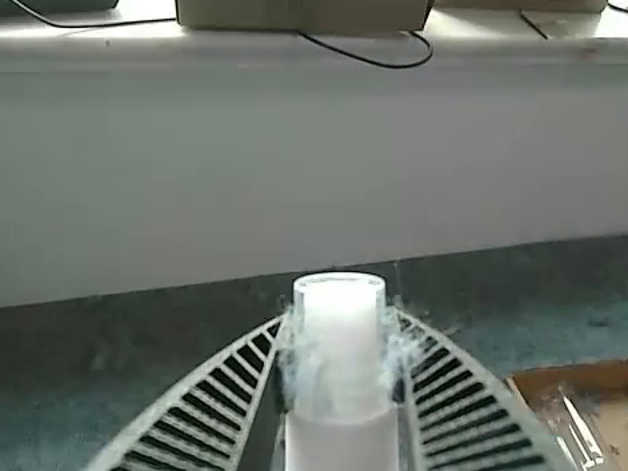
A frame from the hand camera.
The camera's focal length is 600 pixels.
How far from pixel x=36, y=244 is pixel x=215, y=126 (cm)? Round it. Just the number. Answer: 19
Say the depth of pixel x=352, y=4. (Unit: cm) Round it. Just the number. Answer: 45
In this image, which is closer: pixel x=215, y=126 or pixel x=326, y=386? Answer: pixel x=326, y=386
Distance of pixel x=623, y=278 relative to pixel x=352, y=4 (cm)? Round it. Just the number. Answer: 47
